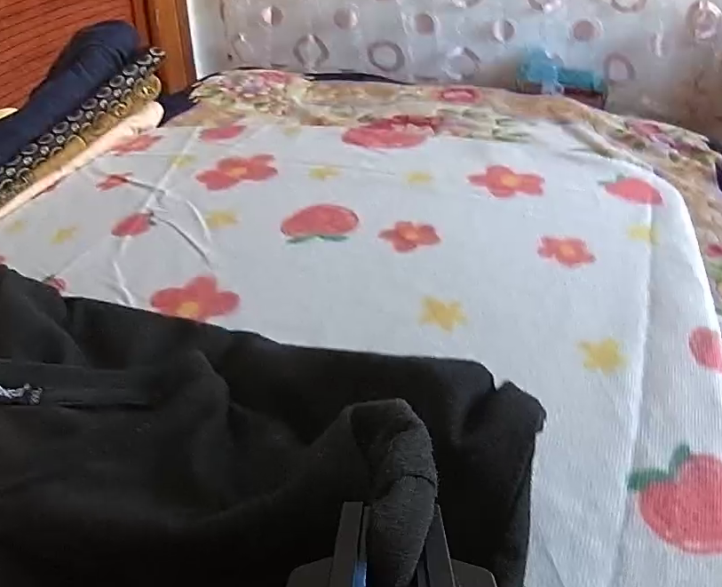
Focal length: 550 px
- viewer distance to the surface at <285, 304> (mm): 277
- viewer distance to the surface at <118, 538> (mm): 138
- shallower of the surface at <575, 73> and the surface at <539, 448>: surface at <539, 448>
